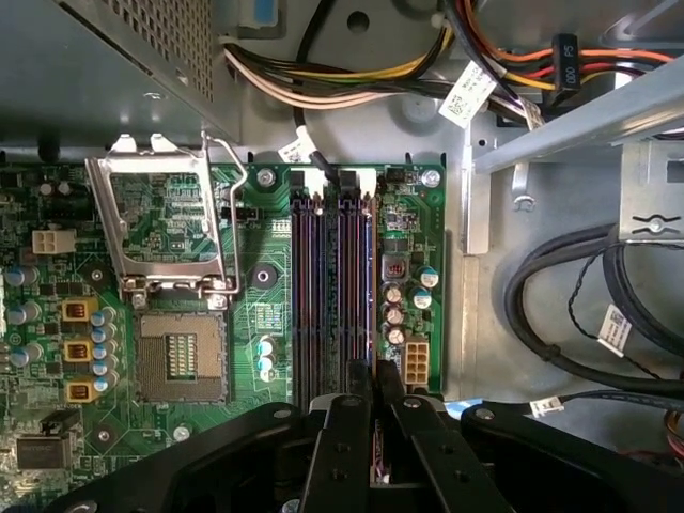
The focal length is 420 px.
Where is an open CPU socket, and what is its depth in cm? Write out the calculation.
Location: (180, 358)
Endpoints: (181, 313), (181, 401)
Size in the image = 401 - 313 = 88 px
True size: about 4.0 cm
Distance from the camera = focal length * true size / size in the image = 420 * 4.0 / 88 = 19.1 cm
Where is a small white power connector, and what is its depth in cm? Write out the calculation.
Location: (415, 363)
Endpoints: (416, 341), (416, 385)
Size in the image = 385 - 341 = 44 px
True size: about 1.9 cm
Distance from the camera = focal length * true size / size in the image = 420 * 1.9 / 44 = 18.1 cm
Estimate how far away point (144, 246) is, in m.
0.186
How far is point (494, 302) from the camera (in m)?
0.204
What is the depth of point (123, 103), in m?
0.123
